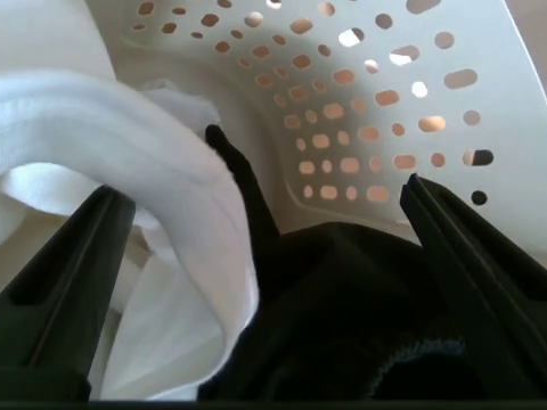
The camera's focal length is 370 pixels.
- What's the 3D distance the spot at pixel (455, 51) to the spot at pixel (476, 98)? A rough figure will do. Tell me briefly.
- 4 cm
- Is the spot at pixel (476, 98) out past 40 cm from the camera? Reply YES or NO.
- NO
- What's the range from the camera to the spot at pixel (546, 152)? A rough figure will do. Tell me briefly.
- 31 cm from the camera.
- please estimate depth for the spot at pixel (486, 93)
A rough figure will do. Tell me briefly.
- 32 cm from the camera.
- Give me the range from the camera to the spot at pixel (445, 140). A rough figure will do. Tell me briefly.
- It's roughly 35 cm from the lens.
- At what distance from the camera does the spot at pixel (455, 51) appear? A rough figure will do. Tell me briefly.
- 31 cm, roughly.
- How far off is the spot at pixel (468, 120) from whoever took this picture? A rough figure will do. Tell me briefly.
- The depth is 34 cm.
